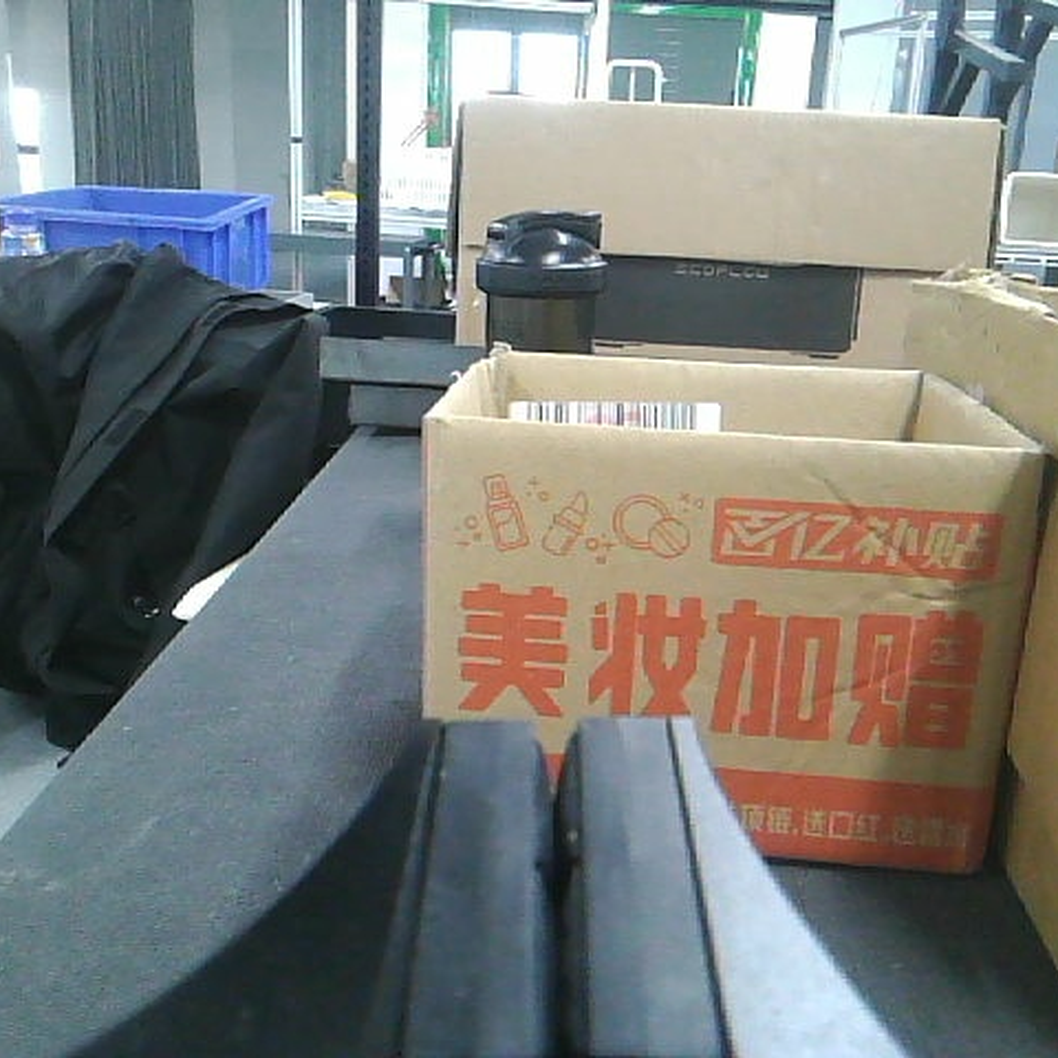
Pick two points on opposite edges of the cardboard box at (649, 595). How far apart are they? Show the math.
Real span: about 19.9 cm
Edge pixels: (426, 576), (1019, 629)
Span in pixels = sqrt((1019 - 426)^2 + (629 - 576)^2) = 595 px
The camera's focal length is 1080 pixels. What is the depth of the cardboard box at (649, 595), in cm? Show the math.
Distance from the camera = focal length * real span / span in pixels = 1080 * 19.9 / 595 = 36.1 cm
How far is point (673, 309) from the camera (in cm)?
90.3
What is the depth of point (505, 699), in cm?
39.4
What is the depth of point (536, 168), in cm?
90.2
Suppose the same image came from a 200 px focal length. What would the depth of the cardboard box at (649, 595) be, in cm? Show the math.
Distance from the camera = focal length * real span / span in pixels = 200 * 19.9 / 595 = 6.7 cm
